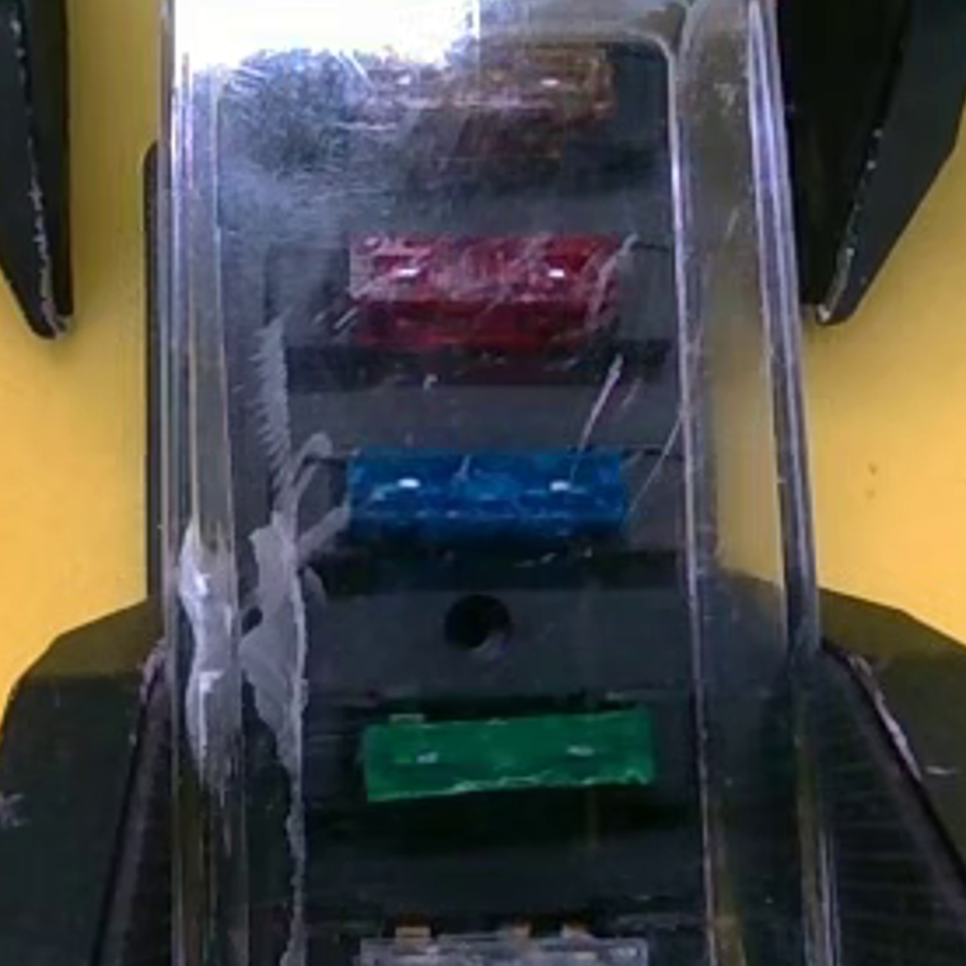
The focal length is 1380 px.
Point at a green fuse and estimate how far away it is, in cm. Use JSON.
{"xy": [421, 757], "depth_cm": 8.8}
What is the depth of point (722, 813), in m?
0.09
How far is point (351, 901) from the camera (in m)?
0.09
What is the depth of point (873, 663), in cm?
8.2
